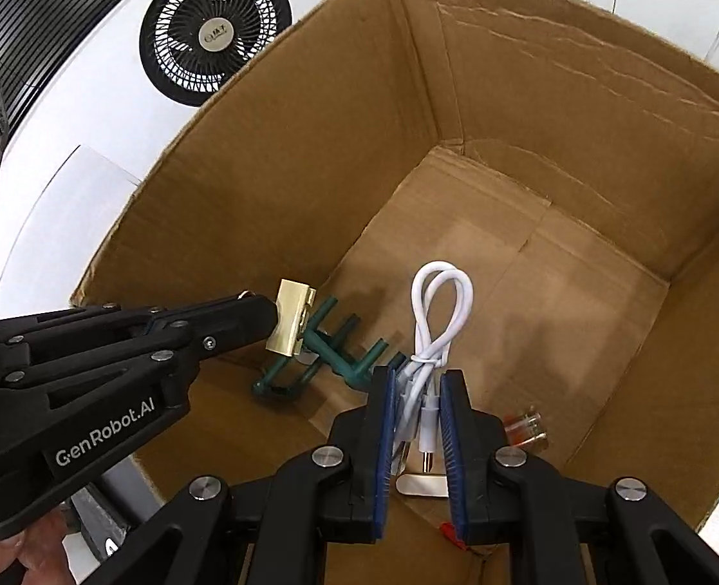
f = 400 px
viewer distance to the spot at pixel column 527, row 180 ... 32 centimetres
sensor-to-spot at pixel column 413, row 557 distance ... 20 centimetres
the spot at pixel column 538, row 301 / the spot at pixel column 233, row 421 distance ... 24 centimetres
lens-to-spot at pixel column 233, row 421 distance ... 23 centimetres
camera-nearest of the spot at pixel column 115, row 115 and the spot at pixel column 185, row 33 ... the spot at pixel column 185, row 33
